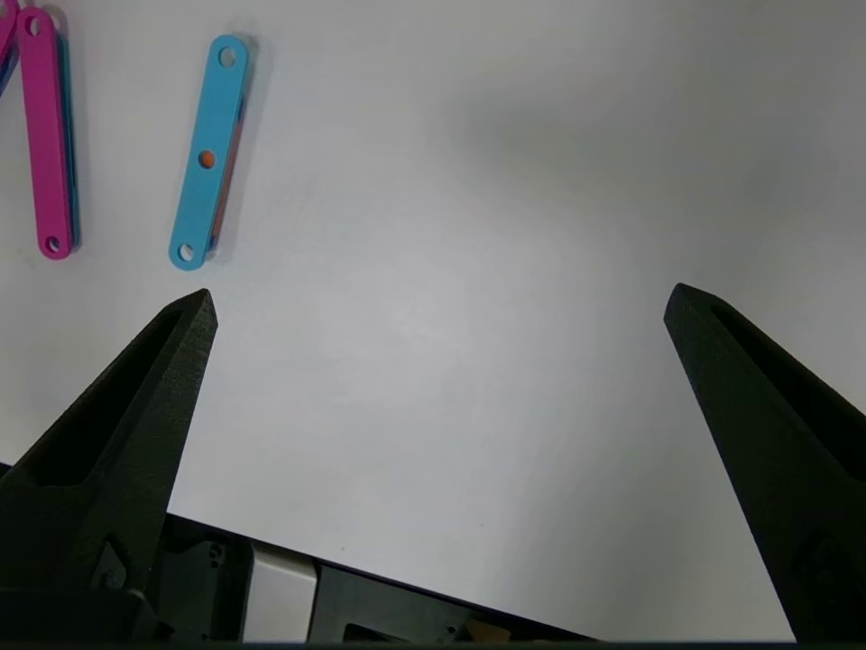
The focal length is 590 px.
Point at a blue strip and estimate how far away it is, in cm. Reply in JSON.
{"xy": [225, 78], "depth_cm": 28.7}
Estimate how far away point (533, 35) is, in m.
0.27
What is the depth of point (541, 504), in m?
0.33
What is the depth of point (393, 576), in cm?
35.6
